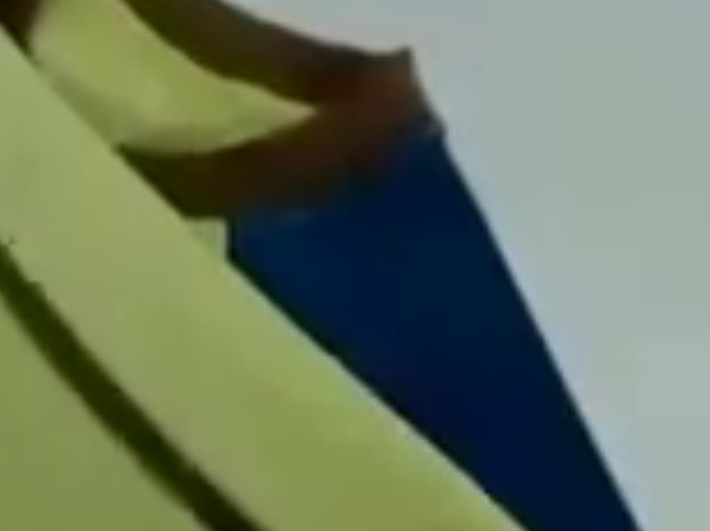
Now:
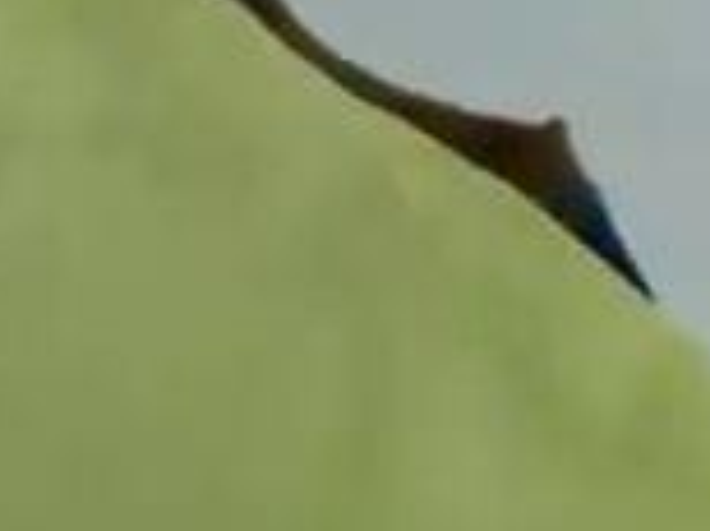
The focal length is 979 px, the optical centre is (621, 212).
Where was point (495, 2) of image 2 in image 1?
out of view
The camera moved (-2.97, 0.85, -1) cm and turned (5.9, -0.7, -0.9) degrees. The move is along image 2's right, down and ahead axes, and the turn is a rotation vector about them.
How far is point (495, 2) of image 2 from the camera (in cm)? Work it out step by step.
Match in image 1: out of view, so can't triangulate
Estimated depth: about 26.7 cm
